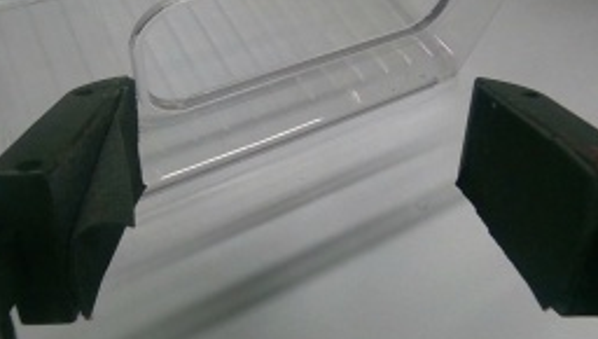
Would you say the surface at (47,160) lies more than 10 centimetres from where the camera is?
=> Nope.
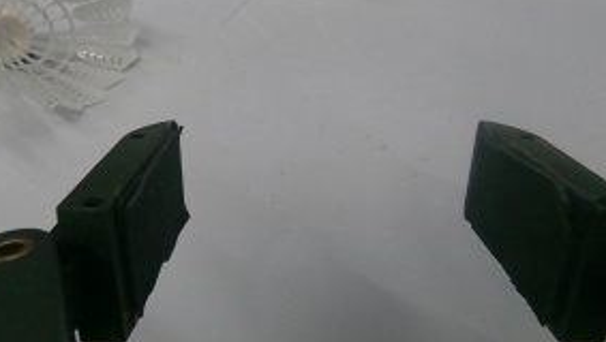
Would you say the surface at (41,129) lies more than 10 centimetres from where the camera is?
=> Yep.
